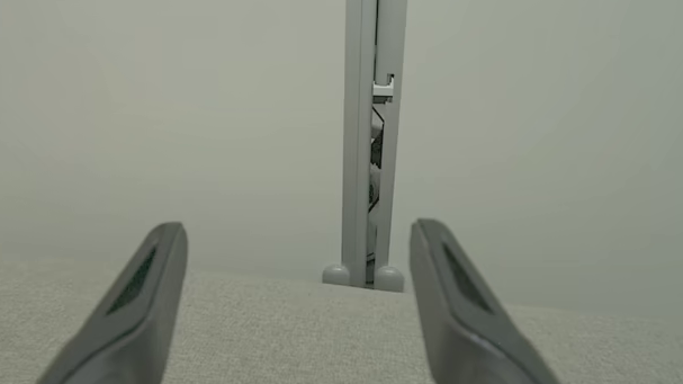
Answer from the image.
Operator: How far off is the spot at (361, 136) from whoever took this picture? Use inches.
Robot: 27.8 in, roughly.
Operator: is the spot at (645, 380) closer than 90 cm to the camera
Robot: yes
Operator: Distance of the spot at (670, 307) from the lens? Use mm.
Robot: Approximately 724 mm.
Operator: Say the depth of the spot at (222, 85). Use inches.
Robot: The depth is 27.4 in.
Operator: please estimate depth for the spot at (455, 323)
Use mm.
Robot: Estimated at 83 mm.
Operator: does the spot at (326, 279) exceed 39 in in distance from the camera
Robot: no
